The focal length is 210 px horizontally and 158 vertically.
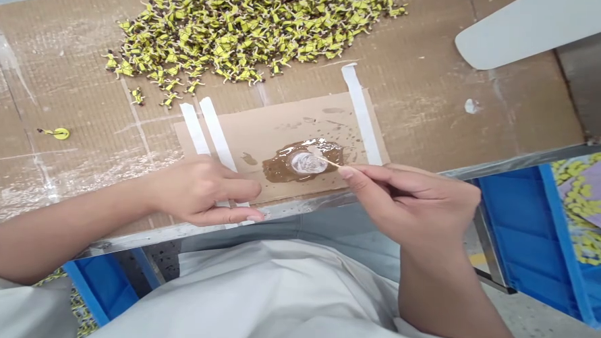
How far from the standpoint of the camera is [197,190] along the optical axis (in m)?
0.168

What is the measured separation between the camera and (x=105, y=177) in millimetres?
200

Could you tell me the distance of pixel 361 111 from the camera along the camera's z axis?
0.290m

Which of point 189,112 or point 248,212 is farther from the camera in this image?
point 189,112

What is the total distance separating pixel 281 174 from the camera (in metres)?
0.265

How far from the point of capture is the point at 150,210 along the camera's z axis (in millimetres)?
183

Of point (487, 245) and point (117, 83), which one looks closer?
point (117, 83)

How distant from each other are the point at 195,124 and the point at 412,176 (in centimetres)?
22.4

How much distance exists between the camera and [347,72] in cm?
28.2

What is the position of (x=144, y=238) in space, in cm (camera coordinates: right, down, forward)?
(-18.9, 11.7, 22.3)

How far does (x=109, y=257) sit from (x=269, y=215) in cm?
45.6

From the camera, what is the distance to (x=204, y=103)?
0.230 m

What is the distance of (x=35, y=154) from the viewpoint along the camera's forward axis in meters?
0.166

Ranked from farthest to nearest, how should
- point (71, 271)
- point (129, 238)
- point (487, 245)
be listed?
point (487, 245), point (71, 271), point (129, 238)

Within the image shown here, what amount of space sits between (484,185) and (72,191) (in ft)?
2.763

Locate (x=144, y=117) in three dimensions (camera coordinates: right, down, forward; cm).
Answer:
(-18.3, -8.2, 20.8)

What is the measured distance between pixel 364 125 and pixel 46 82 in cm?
38.9

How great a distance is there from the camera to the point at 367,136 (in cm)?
29.6

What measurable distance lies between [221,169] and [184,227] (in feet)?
0.418

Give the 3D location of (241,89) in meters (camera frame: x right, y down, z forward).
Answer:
(-0.069, -0.128, 0.243)

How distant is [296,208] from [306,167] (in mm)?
81

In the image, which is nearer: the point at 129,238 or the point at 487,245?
the point at 129,238

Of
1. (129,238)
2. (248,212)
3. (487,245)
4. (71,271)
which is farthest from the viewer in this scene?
(487,245)
